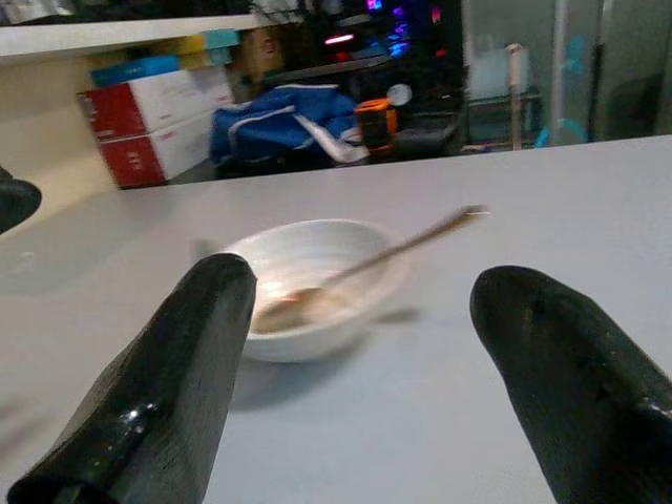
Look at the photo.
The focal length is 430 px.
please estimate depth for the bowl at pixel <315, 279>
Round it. approx. 36 cm
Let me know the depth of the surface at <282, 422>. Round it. approx. 26 cm
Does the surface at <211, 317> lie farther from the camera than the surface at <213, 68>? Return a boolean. false
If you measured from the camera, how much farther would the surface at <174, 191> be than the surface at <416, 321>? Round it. approx. 47 cm
